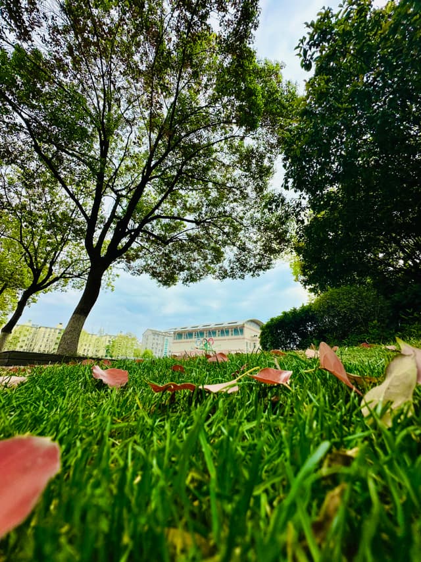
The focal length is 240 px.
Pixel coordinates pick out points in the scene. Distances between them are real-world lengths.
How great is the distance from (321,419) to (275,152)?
39.0 feet

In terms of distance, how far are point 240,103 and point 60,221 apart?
7851mm

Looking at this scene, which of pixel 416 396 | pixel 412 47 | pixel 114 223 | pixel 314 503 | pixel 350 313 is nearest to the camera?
pixel 314 503

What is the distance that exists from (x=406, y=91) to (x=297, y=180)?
2.79m

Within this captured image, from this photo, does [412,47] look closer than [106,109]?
Yes

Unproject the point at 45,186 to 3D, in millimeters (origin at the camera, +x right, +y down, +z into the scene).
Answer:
(-7242, -4163, 10766)

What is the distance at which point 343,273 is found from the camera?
7.41m

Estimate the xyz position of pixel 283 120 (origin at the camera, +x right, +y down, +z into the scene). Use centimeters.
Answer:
(284, -621, 948)

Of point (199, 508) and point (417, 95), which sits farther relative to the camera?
point (417, 95)

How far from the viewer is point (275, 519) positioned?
0.30m

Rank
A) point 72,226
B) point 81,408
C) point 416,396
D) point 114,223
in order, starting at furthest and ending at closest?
point 114,223 → point 72,226 → point 81,408 → point 416,396

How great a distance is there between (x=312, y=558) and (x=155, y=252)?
12.9 m

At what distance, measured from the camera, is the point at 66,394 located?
44.3 inches

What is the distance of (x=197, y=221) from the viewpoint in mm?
11805

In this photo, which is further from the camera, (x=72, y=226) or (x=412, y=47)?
(x=72, y=226)

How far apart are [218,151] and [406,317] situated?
8.97 m

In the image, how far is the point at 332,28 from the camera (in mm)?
5352

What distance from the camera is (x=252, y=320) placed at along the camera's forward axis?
51.2 m

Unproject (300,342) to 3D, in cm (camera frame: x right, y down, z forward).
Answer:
(368, 252, 997)

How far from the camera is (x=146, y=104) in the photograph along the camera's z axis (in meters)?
9.49

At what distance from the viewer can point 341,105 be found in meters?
5.69

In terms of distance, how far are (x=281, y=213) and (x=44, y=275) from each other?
699 inches

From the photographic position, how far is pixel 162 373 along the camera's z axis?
1.87 m
